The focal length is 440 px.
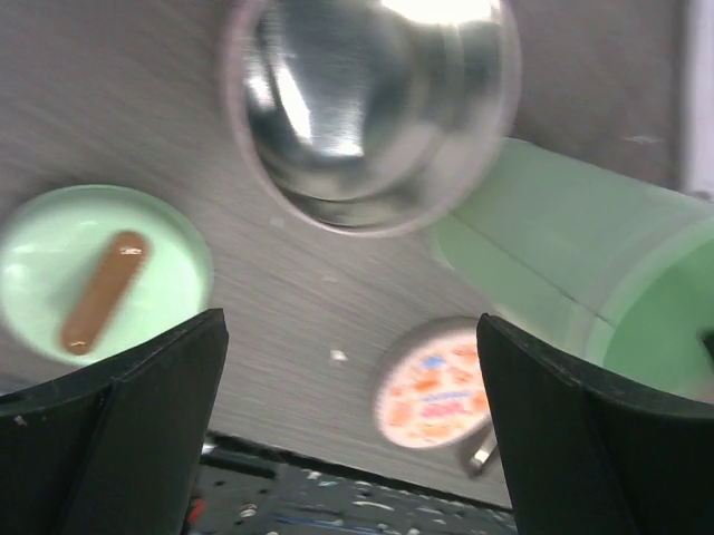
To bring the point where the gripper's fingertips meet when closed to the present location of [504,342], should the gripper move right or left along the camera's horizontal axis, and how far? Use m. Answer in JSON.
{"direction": "right", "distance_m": 0.043}

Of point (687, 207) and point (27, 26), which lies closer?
point (687, 207)

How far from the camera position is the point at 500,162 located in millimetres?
269

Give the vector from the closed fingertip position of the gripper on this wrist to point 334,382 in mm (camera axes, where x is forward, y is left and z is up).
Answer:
(201, 16, -74)

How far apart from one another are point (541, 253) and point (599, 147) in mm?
160

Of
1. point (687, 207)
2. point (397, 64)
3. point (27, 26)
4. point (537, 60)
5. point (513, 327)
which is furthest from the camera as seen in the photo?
point (537, 60)

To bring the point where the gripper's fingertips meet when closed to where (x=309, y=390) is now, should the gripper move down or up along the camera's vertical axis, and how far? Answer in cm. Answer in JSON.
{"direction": "down", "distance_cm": 7.9}

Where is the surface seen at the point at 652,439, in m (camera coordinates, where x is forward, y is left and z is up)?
(0.062, -0.042, -0.024)

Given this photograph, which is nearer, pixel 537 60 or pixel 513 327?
pixel 513 327

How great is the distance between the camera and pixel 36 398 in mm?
72

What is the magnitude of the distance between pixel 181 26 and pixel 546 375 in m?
0.226

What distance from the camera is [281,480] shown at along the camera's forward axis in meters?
0.381

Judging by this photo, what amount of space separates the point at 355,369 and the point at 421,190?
6.41 inches

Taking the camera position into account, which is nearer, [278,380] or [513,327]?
[513,327]

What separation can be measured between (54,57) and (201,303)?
0.470ft

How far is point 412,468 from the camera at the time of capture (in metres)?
0.436

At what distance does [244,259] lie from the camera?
27.9 centimetres

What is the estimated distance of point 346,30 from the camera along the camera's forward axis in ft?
0.781

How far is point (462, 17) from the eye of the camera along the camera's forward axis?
22.3cm

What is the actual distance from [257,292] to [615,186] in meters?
0.214

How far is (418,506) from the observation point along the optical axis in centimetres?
47.0

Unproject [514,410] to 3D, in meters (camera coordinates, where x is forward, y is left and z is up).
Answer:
(0.113, -0.041, -0.037)

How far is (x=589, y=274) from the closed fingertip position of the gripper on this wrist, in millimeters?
119

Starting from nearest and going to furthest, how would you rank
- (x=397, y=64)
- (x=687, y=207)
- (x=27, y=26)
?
(x=687, y=207) < (x=27, y=26) < (x=397, y=64)

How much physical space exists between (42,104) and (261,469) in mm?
302

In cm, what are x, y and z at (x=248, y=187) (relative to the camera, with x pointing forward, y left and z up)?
(26.0, 6.5, 4.9)

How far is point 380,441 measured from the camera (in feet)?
1.321
